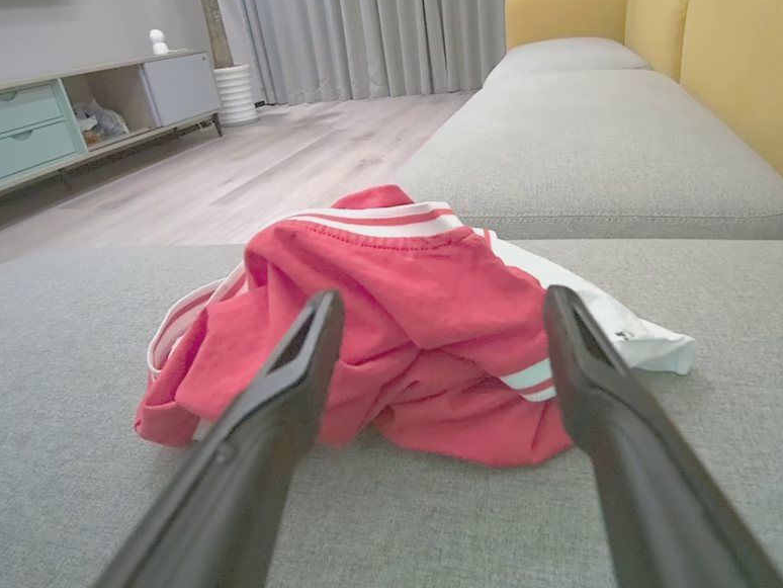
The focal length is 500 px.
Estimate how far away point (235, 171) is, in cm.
223.6
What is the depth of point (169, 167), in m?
2.476
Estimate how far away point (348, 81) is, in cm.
379.9
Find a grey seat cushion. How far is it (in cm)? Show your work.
Pixel: (578, 154)
Opposite edges: (415, 154), (757, 154)
Size in pixels = 757 - 415 = 342 px
Actual size ~ 49.1 cm
Distance from the camera = focal length * actual size / size in pixels = 500 * 49.1 / 342 = 71.8 cm
